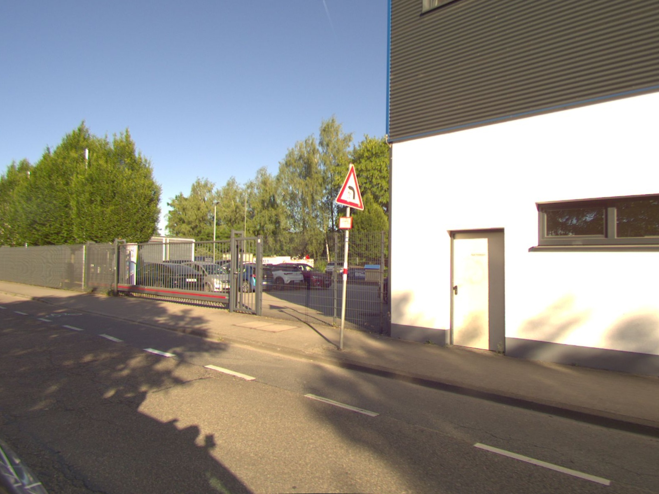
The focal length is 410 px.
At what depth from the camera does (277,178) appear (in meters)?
55.4

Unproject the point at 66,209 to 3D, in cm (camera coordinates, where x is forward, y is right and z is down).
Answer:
(2051, -1321, -181)

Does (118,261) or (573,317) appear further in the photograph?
(118,261)

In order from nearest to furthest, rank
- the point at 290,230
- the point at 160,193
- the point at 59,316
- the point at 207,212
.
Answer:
the point at 59,316 → the point at 160,193 → the point at 290,230 → the point at 207,212

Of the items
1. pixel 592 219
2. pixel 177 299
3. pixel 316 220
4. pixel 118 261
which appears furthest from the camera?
pixel 316 220

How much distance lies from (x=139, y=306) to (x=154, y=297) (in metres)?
4.11

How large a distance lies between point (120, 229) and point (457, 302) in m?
15.7

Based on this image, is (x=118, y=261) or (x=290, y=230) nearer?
(x=118, y=261)

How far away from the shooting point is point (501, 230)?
7117 mm

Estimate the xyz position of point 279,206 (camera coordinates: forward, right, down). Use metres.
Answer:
(54.19, -6.58, -5.24)

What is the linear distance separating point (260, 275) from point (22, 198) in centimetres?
2179

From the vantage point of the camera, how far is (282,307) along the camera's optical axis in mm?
14330

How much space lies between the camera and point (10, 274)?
24.7 metres

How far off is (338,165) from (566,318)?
45809 mm

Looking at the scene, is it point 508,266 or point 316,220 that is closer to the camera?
point 508,266

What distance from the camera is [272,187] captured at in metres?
55.0

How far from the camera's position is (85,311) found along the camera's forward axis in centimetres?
1288

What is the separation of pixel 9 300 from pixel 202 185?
179 ft

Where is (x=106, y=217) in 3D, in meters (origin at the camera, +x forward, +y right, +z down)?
(17.82, -9.73, -1.27)

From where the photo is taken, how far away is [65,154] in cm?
2134

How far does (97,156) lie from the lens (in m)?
22.5

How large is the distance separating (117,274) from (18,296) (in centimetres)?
434

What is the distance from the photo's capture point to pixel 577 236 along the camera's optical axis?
253 inches
